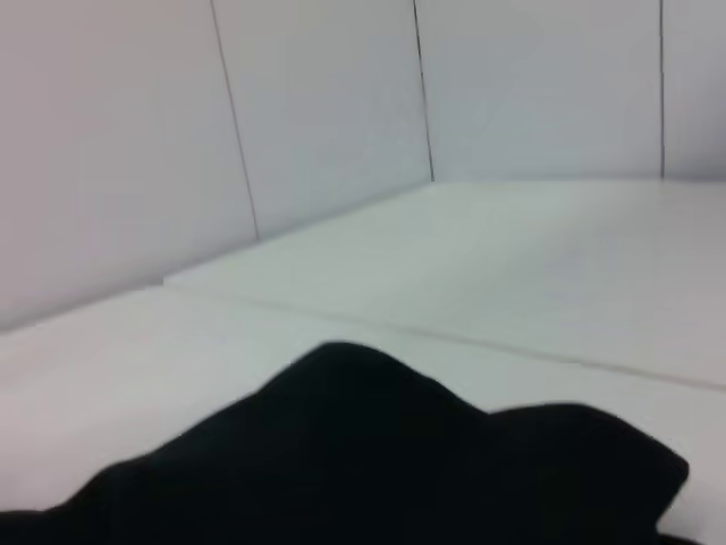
proximity winner pixel (278, 75) vs pixel (352, 333) = Pixel (352, 333)
proximity winner pixel (648, 469) vs pixel (322, 156) = Pixel (648, 469)
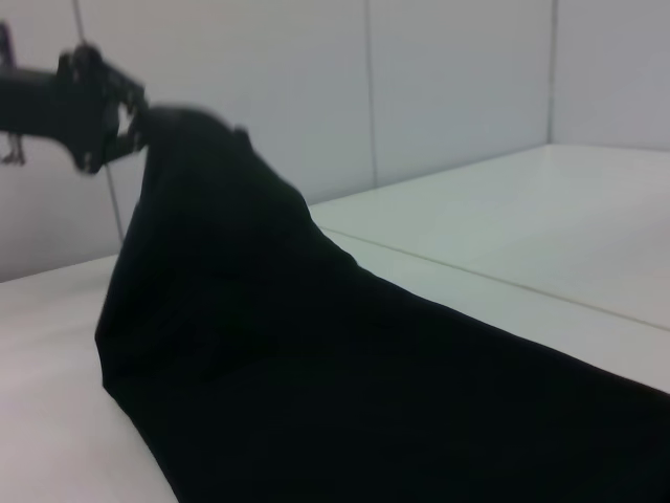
proximity winner pixel (585, 416) vs the fabric at (314, 355) = Pixel (585, 416)
proximity winner pixel (505, 50) vs pixel (41, 215) = Pixel (41, 215)
